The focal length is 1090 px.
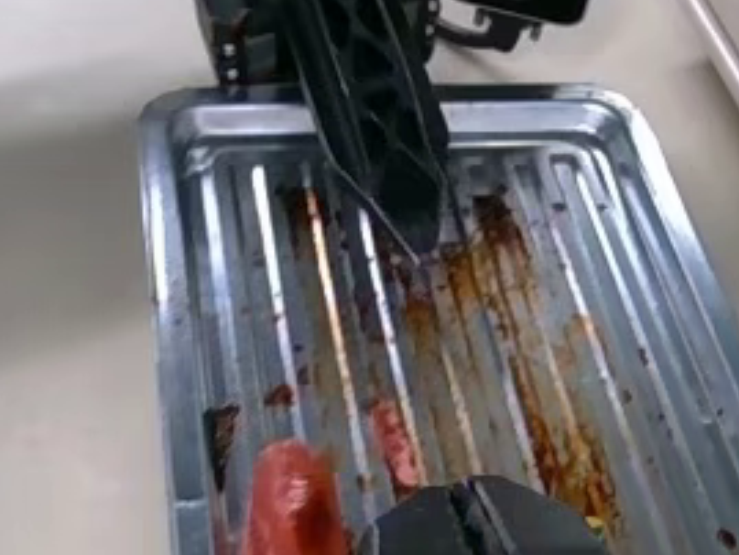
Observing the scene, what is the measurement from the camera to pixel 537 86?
315mm

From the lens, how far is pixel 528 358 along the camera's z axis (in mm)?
255

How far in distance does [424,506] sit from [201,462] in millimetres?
140

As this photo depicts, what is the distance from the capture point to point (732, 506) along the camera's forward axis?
0.759 feet

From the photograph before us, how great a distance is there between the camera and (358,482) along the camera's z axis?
0.224m

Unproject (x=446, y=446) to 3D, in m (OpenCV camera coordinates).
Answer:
(0.017, 0.037, 0.234)

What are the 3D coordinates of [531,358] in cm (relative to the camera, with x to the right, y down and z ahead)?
(3.8, 1.9, 25.5)

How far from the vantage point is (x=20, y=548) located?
21.6cm

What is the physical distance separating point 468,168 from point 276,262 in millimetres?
65

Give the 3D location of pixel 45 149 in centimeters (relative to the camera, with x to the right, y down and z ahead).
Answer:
(-8.7, -3.4, 30.3)

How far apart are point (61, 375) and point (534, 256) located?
0.389ft

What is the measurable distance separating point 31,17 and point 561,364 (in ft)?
0.666

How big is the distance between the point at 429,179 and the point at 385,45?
3.2 centimetres

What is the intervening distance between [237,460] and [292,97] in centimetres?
10.5

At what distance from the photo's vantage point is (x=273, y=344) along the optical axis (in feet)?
0.810

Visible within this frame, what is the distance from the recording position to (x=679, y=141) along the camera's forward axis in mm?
341

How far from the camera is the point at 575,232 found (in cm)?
28.6

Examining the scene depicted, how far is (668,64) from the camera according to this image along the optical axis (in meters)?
0.374
